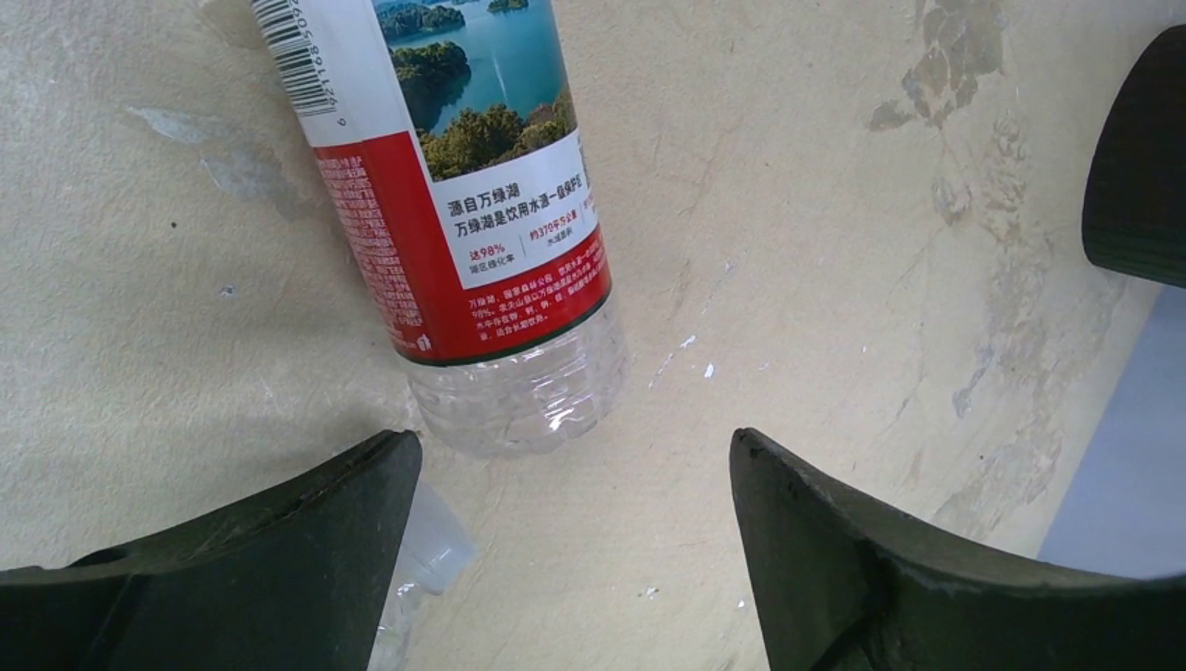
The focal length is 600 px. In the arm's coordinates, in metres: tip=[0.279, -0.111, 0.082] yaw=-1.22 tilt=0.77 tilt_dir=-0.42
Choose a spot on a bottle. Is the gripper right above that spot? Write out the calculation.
Bottle: pixel (425, 84)
Going straight down, the gripper lands at: (551, 424)
Error right in the image: about -0.028 m
Error up in the image: about 0.080 m
Image right, in the arm's axes = (cos(yaw), sin(yaw)) = (cos(-1.22), sin(-1.22)) = (0.344, -0.939)
Image up, in the arm's axes = (-sin(yaw), cos(yaw)) = (0.939, 0.344)
Move = error right * image right + error up * image up = -0.028 * (0.344, -0.939) + 0.080 * (0.939, 0.344) = (0.065, 0.054) m
Target = tip + move = (0.279, -0.111) + (0.065, 0.054) = (0.344, -0.057) m
Distance to move = sqrt(0.065^2 + 0.054^2) = 0.085 m
Lined up (within 0.02 m)? 0.085 >= 0.02, so no
